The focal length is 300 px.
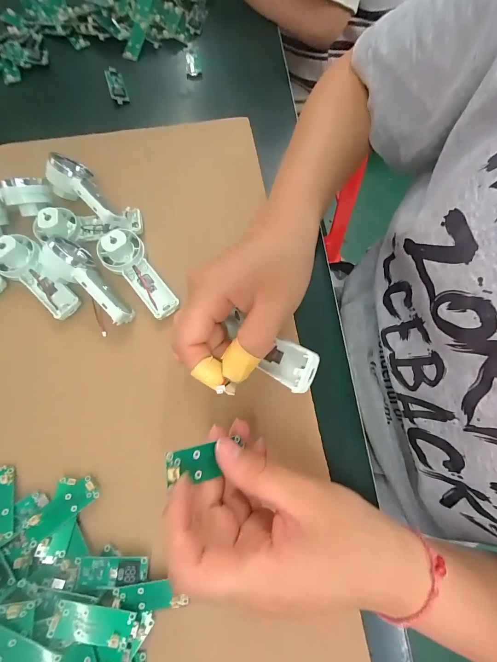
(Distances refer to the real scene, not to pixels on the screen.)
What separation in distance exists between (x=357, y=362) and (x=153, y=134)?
0.33 metres

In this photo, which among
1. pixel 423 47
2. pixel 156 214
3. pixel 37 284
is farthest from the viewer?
pixel 156 214

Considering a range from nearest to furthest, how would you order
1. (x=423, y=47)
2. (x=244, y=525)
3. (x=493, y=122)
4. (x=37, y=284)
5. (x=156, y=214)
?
(x=244, y=525), (x=493, y=122), (x=423, y=47), (x=37, y=284), (x=156, y=214)

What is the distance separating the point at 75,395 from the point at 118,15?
1.513ft

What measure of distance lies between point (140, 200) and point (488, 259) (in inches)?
11.74

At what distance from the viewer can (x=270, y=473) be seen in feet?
0.51

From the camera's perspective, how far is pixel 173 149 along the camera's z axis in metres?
0.32

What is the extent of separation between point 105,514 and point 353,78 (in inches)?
15.70

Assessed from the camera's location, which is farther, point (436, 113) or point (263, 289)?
point (436, 113)

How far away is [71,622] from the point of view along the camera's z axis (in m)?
0.19

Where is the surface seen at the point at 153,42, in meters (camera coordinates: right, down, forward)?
(-0.117, -0.358, 0.376)

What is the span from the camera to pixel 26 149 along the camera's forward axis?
0.32m

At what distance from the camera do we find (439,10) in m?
0.19

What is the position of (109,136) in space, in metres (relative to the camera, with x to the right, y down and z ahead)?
(-0.151, -0.212, 0.329)

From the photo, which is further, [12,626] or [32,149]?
[32,149]

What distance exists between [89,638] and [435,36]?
43.6cm

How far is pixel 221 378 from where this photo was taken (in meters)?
0.17

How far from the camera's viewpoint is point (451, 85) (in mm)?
199

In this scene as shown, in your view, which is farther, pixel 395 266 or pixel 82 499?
pixel 395 266

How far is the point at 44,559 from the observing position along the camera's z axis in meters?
0.20

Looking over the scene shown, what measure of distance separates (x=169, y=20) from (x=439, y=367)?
19.53 inches

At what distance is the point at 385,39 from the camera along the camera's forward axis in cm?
22.7

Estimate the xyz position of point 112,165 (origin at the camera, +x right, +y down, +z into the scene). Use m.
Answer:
(-0.143, -0.174, 0.318)
